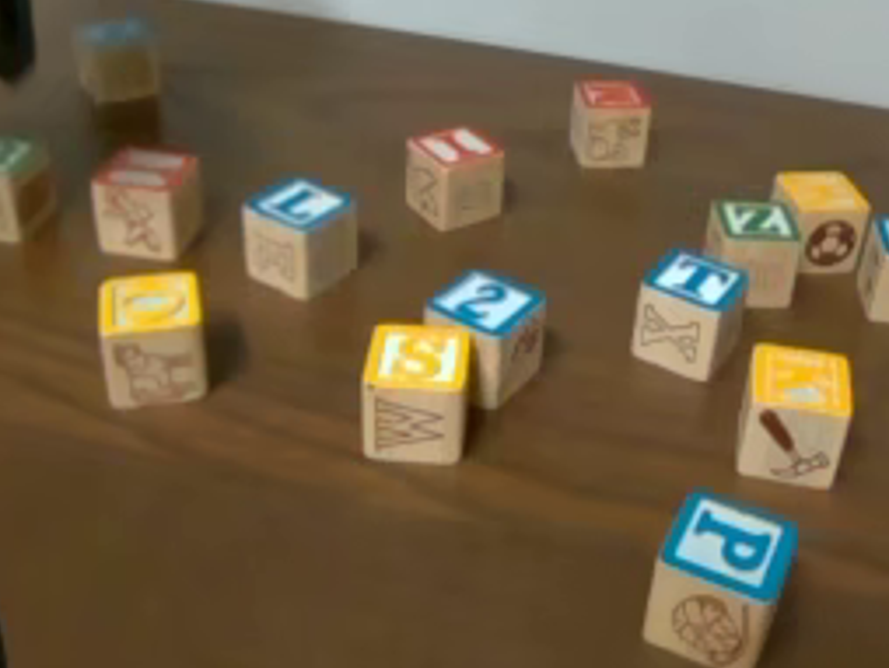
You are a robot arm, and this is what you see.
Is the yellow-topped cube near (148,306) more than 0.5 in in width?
yes
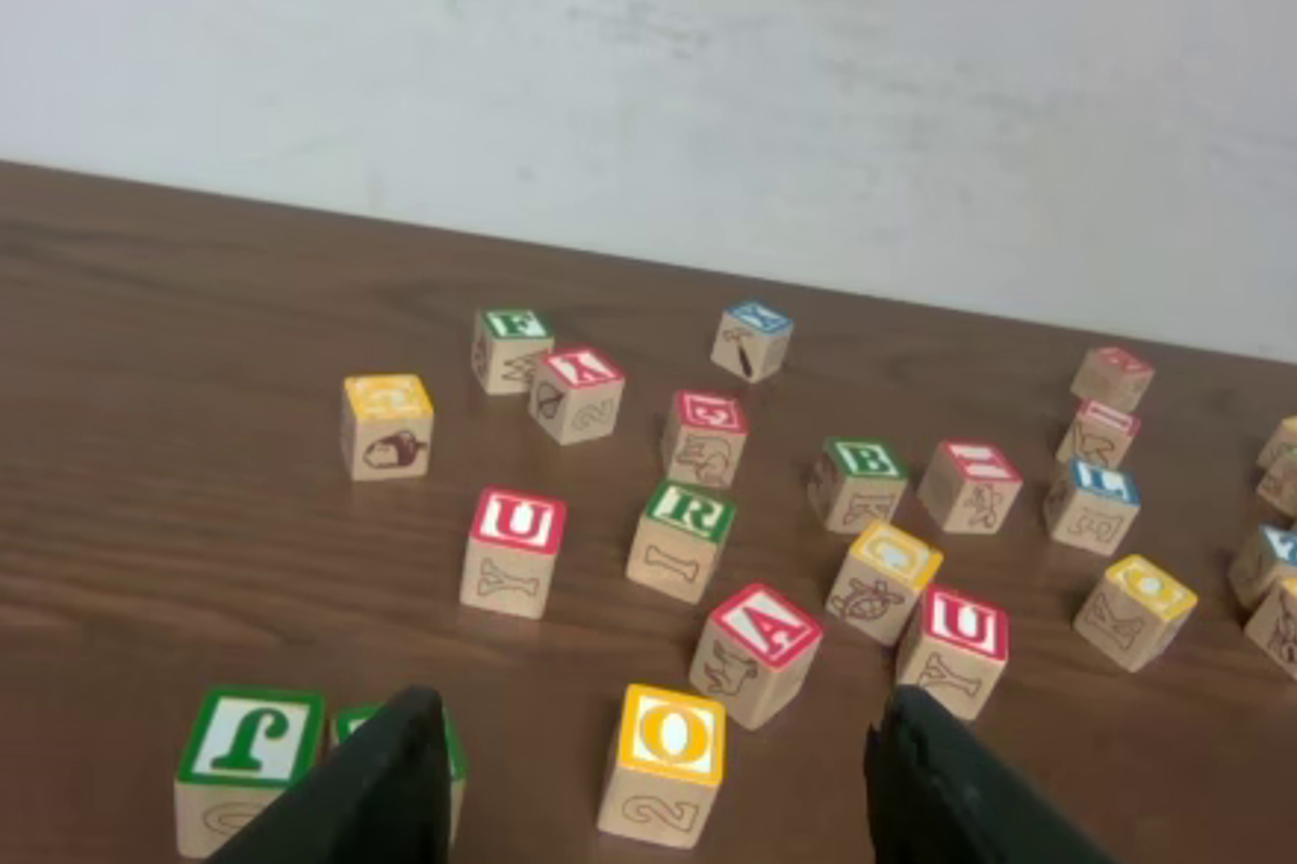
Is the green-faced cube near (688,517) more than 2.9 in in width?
no
